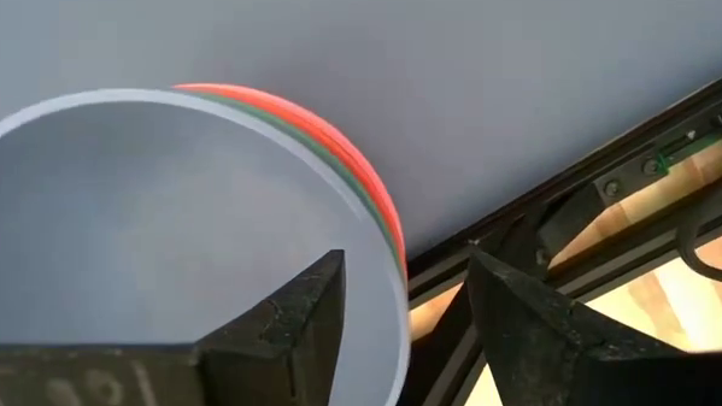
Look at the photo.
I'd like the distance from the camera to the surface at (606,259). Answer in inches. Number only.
9
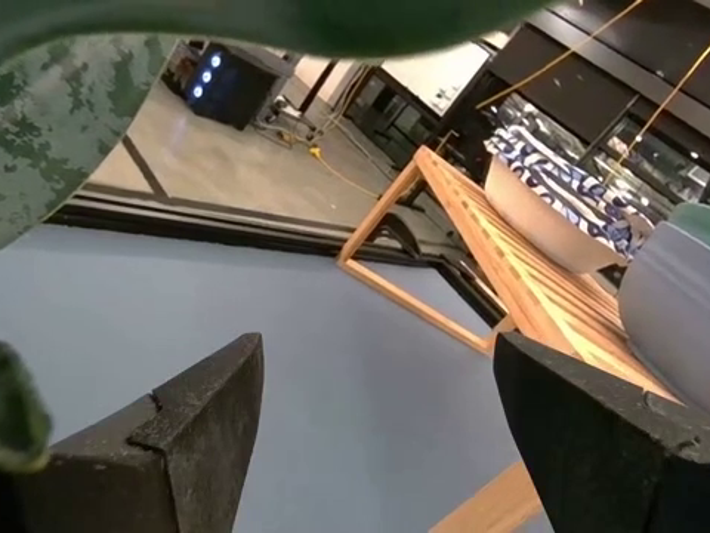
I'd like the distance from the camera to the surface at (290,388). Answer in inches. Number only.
12
